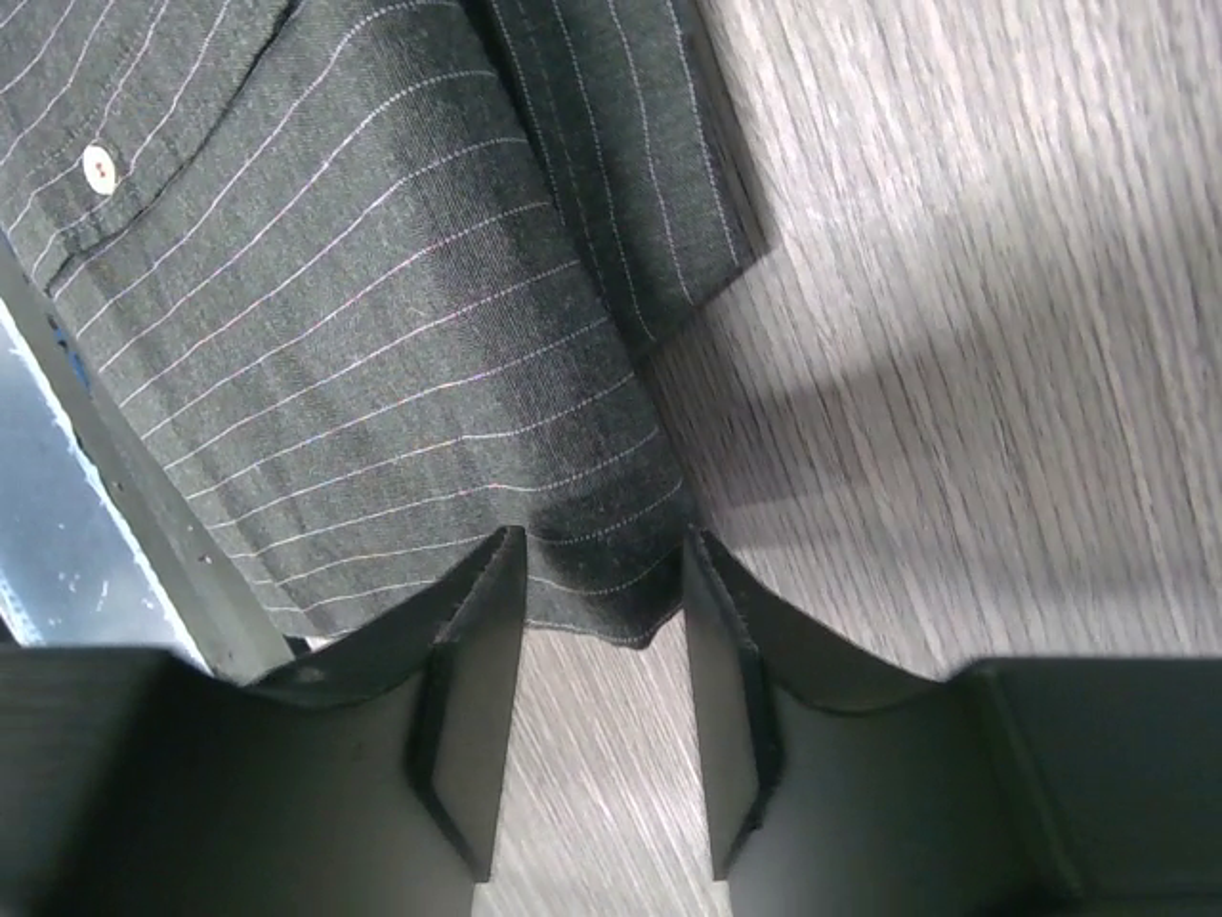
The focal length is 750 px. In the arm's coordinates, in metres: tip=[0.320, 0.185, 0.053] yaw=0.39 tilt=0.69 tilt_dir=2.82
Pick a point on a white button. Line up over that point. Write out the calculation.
White button: pixel (100, 167)
Where the gripper would land: (599, 547)
Offset right in the picture ~ -0.146 m
Offset up in the picture ~ 0.066 m
Picture right, in the arm's axes = (cos(yaw), sin(yaw)) = (cos(0.39), sin(0.39)) = (0.925, 0.380)
Picture up, in the arm's axes = (-sin(yaw), cos(yaw)) = (-0.380, 0.925)
Move = offset right * picture right + offset up * picture up = -0.146 * (0.925, 0.380) + 0.066 * (-0.380, 0.925) = (-0.160, 0.006) m
Goal = tip + move = (0.320, 0.185) + (-0.160, 0.006) = (0.160, 0.191) m
Distance to move = sqrt((-0.160)**2 + 0.006**2) = 0.160 m
Lined up to begin with (within 0.02 m)? 0.160 >= 0.02, so no
